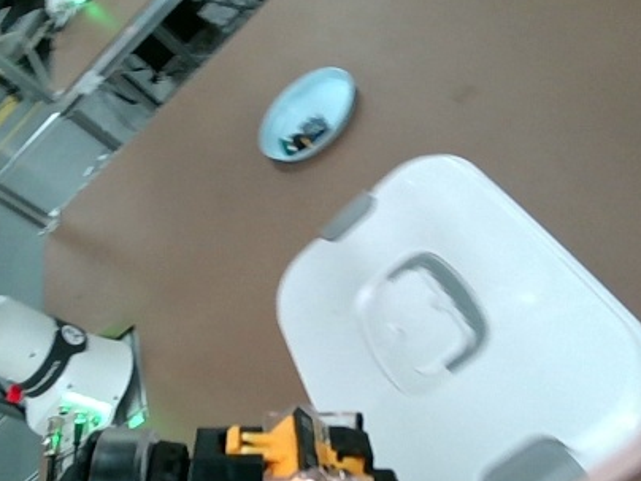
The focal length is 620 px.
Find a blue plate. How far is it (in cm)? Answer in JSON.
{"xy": [316, 99], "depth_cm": 103.5}
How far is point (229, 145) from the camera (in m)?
1.16
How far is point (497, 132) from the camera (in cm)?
76.3
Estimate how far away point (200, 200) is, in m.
1.13
